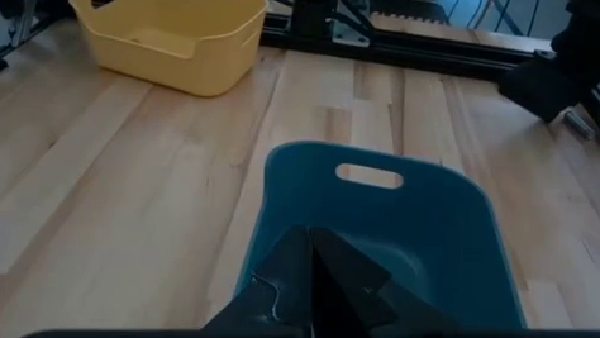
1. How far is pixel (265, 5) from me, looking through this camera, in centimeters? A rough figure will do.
~48cm
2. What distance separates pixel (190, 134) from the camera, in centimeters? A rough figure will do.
~40cm
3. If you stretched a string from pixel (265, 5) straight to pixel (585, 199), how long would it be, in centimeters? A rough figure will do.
~38cm
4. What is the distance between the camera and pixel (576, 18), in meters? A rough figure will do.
~0.41m
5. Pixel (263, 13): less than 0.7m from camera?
yes
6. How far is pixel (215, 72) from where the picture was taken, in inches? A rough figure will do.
~18in
